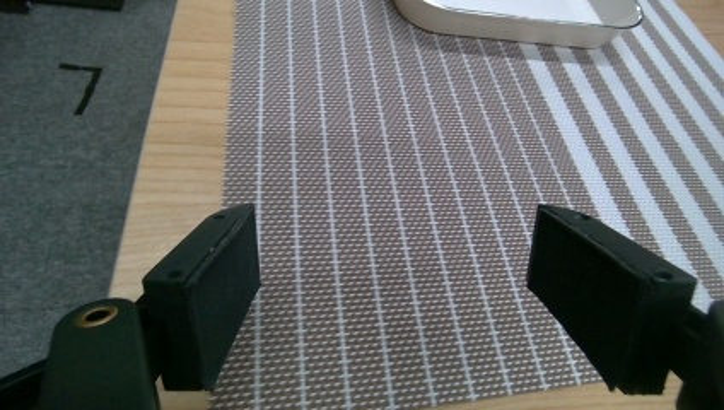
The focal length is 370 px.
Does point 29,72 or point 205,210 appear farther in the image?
point 29,72

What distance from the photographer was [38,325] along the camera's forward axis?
65.5 centimetres

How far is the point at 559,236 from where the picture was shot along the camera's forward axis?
85 mm

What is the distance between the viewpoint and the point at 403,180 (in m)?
0.148

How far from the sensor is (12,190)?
764 mm

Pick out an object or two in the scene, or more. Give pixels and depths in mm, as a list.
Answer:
- tray (521, 19): 189 mm

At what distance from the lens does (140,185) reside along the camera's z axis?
12.8 centimetres

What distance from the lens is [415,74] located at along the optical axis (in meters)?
0.179

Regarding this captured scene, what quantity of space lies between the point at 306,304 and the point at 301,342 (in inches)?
0.45

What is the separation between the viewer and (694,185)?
0.579 feet

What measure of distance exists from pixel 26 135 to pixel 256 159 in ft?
3.284

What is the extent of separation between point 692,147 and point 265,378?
0.230 metres

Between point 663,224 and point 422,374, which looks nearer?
point 422,374

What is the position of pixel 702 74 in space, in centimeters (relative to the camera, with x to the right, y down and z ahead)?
(21.0, -8.1, 22.7)

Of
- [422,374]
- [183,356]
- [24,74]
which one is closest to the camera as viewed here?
[183,356]

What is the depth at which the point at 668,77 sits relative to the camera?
219 millimetres

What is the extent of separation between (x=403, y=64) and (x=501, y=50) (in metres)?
0.061

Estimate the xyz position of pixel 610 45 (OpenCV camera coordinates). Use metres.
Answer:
(0.152, -0.098, 0.224)
